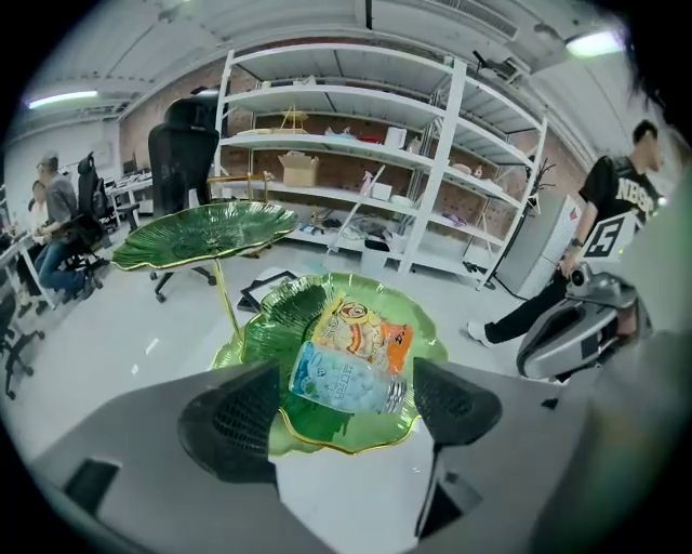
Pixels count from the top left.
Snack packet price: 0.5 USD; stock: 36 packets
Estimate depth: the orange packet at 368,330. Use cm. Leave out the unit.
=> 15.6
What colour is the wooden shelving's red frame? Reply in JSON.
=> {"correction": "The shelving frame is not red", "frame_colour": "white"}
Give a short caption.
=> Gripper over packets on a leaf-shaped tray
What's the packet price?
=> The snack packet price is 0.5 USD.
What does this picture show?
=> A wide-angle view past a gripper's jaws shows snack packets on a green leaf-shaped tray, with white shelving and people in a workspace behind.
